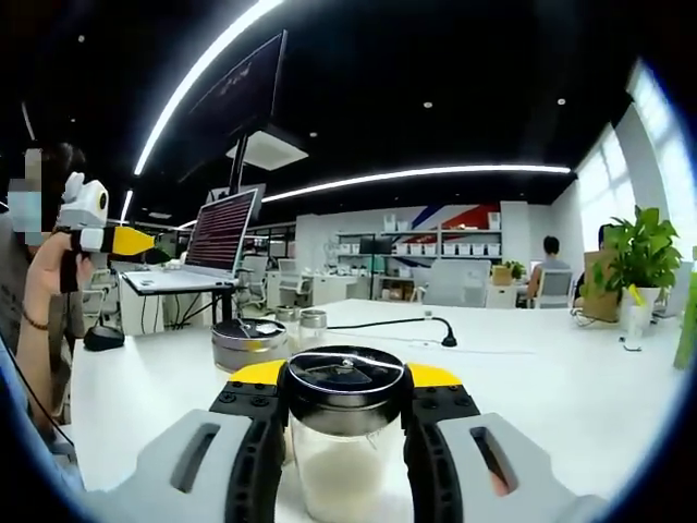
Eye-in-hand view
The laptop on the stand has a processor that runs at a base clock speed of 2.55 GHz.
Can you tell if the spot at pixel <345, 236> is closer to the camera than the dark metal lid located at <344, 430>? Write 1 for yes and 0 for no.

0

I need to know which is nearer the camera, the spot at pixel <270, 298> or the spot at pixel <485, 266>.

The spot at pixel <485, 266>.

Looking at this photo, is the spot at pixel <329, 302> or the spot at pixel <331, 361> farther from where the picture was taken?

The spot at pixel <329, 302>.

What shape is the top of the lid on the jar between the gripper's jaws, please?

Round

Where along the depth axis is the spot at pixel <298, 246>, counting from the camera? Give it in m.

Approximately 5.3 m.

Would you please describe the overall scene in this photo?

This is a wide-angle view of a bright open office with a black ceiling and long strip lights. A gripper with yellow-tipped jaws is at a glass jar on a white table, with a laptop on a stand to the left. People, desks, chairs and shelves can be seen around the room.

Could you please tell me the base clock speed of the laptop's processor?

The laptop's processor has a base clock speed of 2.55 GHz.

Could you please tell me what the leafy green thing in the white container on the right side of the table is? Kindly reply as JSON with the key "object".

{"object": "potted plant"}

